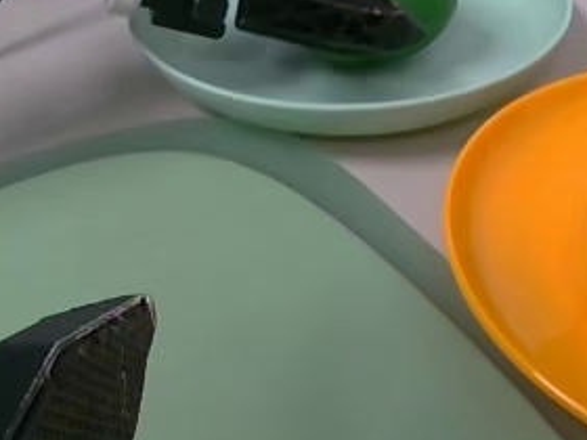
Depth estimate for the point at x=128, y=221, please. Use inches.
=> 11.2
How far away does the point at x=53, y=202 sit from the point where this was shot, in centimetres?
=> 29.5
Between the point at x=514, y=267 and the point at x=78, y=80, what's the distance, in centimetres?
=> 20.7
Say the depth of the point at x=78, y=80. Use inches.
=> 14.1
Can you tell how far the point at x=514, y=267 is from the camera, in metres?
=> 0.244
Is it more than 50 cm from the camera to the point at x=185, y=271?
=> No.
